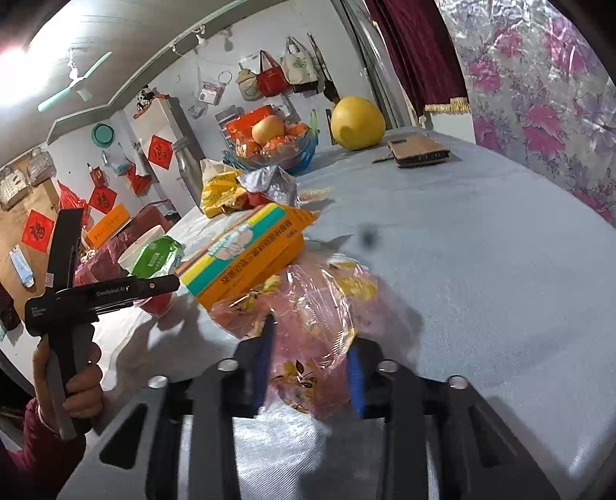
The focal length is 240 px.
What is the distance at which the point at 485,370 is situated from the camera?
80mm

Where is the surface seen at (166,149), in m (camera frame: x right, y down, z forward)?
(-1.532, -1.197, 1.989)

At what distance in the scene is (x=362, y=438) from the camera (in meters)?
0.082

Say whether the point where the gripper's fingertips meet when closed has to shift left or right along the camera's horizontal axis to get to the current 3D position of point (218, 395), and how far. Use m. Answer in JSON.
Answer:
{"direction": "left", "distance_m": 0.030}

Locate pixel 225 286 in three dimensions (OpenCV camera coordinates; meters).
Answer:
(-0.063, 0.018, 0.170)

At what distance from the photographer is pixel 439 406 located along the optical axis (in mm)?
61

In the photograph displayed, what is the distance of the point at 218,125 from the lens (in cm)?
206.6

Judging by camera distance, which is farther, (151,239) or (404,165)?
(151,239)

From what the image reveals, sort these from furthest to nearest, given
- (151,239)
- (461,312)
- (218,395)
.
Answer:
1. (151,239)
2. (461,312)
3. (218,395)

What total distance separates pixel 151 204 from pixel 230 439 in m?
3.364

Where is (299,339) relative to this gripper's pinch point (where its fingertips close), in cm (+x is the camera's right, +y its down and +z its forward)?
(-0.6, 0.2, -1.6)

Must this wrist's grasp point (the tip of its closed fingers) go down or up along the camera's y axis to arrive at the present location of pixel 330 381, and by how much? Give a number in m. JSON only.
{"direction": "down", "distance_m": 0.018}

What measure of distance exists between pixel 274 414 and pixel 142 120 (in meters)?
2.946

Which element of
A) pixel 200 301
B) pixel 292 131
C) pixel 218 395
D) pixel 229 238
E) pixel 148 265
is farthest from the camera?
pixel 292 131

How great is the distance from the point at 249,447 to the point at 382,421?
70 mm

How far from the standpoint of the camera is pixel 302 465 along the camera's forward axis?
0.259 ft

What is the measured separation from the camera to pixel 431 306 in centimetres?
12.4

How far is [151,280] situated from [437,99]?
39.42 inches

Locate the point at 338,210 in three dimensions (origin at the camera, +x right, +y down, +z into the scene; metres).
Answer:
(0.034, -0.059, 0.270)

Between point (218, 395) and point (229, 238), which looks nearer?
point (218, 395)

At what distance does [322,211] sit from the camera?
0.286 m

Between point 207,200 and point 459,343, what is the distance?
51.6cm

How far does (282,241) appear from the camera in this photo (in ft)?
0.648

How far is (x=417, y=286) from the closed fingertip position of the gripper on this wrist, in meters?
0.072

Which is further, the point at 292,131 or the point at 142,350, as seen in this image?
the point at 292,131

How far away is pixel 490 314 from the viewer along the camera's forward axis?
0.100 meters
